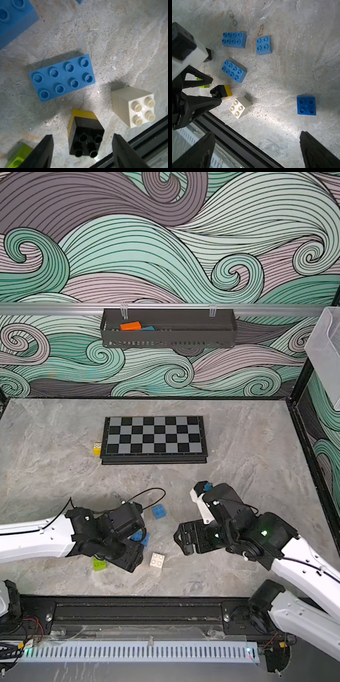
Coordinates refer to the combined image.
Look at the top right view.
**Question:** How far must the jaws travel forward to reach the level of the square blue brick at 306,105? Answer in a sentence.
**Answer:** The approach-axis offset between the TCP and the square blue brick at 306,105 is 7.8 cm.

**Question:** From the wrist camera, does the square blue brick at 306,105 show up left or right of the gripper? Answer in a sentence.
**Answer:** Relative to the gripper, the square blue brick at 306,105 is on the right.

